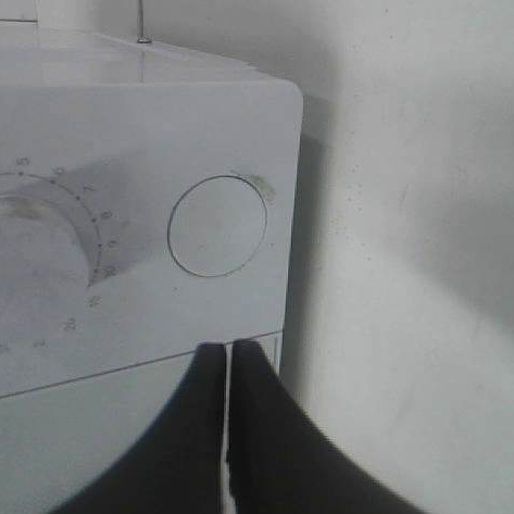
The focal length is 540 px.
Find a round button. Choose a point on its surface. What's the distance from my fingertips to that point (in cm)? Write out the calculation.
Where the fingertips would meet: at (224, 380), depth ≈ 12.0 cm
Round button: at (218, 227), depth ≈ 17.7 cm
Forward = object depth − fingertip depth = 17.7 − 12.0 = 5.7 cm
Right of the fingertips ≈ -0.2 cm
Down from the fingertips ≈ -3.5 cm
Straight-line distance = √(forward² + right² + down²) = √(5.7² + (-0.2)² + (-3.5)²) = 6.7 cm
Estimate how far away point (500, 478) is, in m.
0.138
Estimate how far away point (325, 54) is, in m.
0.189
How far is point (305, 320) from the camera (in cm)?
22.2
